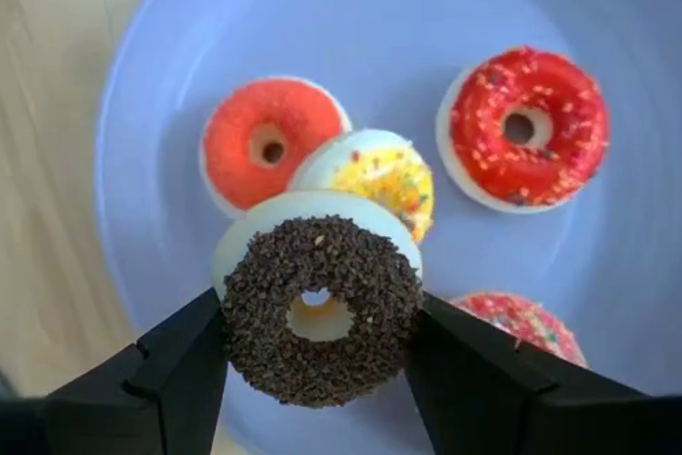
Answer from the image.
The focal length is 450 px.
[request] Planning a pinch grasp on the small donut at (523, 131): how wide is it (centimeters)?
[reply] 4.8 cm.
[request] What is the depth value of the small donut at (523, 131) (centimeters)?
[reply] 13.6 cm.
